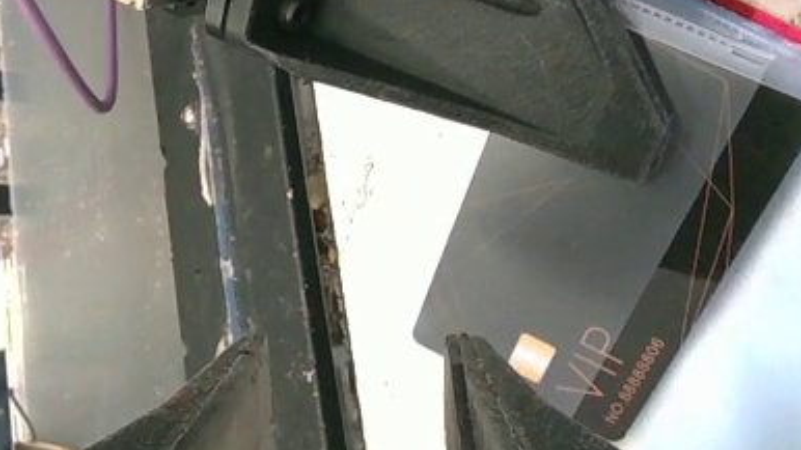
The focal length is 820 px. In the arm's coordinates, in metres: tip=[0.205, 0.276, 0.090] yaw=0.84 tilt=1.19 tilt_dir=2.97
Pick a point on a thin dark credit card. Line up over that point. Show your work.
Thin dark credit card: pixel (775, 127)
Going straight down, the gripper lands at: (587, 336)
Gap right in the picture ≈ 0.045 m
Gap up in the picture ≈ 0.041 m
Picture right, in the arm's axes = (cos(yaw), sin(yaw)) = (cos(0.84), sin(0.84)) = (0.667, 0.745)
Picture up, in the arm's axes = (-sin(yaw), cos(yaw)) = (-0.745, 0.667)
Move = gap right × picture right + gap up × picture up = 0.045 × (0.667, 0.745) + 0.041 × (-0.745, 0.667) = (-0.001, 0.061) m
New position = tip + move = (0.205, 0.276) + (-0.001, 0.061) = (0.204, 0.337) m
Distance to move = √((-0.001)² + 0.061²) = 0.061 m
Lined up already (within 0.02 m)? 0.061 ≥ 0.02, so no
